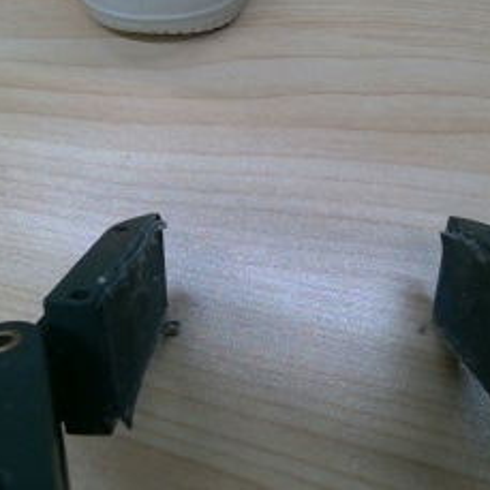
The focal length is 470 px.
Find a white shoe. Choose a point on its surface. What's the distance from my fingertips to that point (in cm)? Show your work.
Where the fingertips would meet: at (301, 268), depth ≈ 11.2 cm
White shoe: at (138, 3), depth ≈ 13.7 cm
Ahead = object depth − fingertip depth = 13.7 − 11.2 = 2.5 cm
Right of the fingertips ≈ -4.6 cm
Down from the fingertips ≈ -7.7 cm
Total distance = √(ahead² + right² + down²) = √(2.5² + (-4.6)² + (-7.7)²) = 9.3 cm
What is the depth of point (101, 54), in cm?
14.6
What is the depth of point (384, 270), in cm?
11.2
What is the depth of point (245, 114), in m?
0.135
